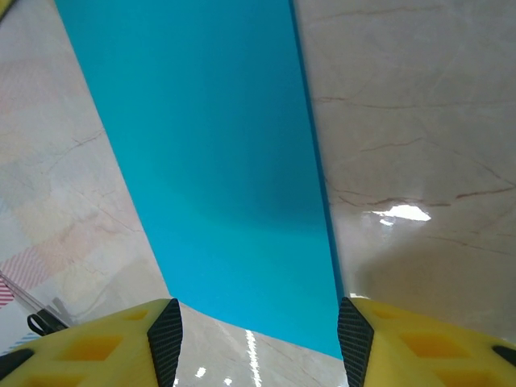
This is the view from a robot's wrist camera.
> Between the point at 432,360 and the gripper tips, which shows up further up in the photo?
The gripper tips.
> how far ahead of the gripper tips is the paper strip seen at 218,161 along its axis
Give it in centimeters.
Roughly 3.0 centimeters.
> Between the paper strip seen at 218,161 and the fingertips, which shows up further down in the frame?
The fingertips.
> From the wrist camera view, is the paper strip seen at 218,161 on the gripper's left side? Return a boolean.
True
